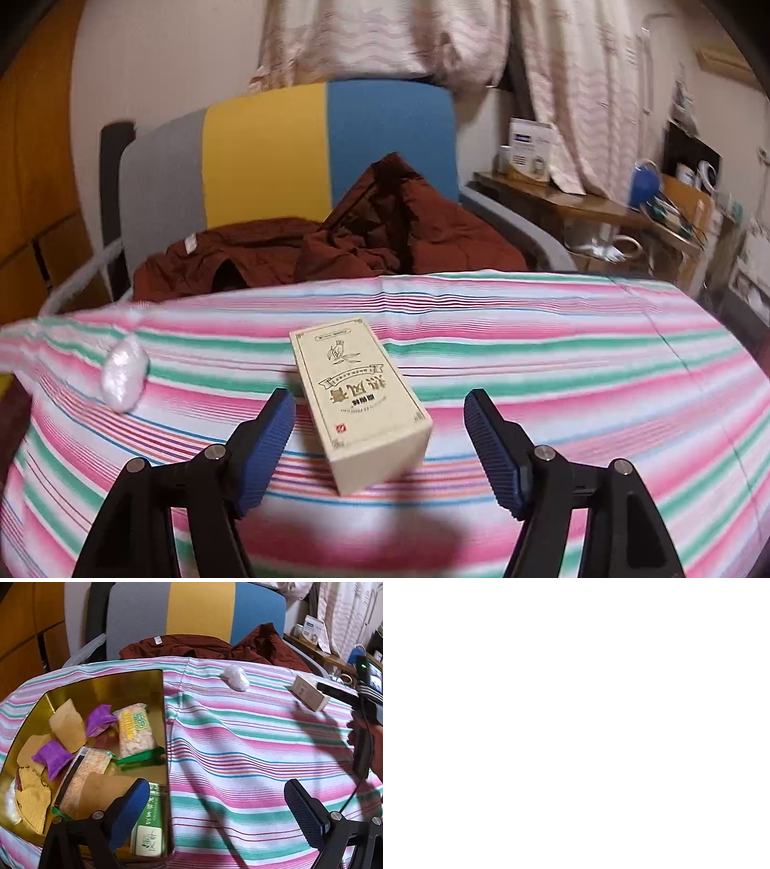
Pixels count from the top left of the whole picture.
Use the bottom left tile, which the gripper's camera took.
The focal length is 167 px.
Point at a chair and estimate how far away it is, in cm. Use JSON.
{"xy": [201, 604], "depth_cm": 72.1}
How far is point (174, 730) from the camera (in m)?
0.22
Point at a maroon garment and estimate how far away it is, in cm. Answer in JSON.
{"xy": [217, 646], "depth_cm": 83.1}
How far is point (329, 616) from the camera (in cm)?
86.7
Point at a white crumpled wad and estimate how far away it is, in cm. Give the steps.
Location: (236, 678)
Opposite edges: (228, 686), (244, 670)
Apparent size = √((244 - 228)² + (686 - 670)²) = 23 px
Actual size ≈ 4.6 cm
Distance from the camera = focal length × actual size / apparent size = 167 × 4.6 / 23 = 33.4 cm
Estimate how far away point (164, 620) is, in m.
0.74
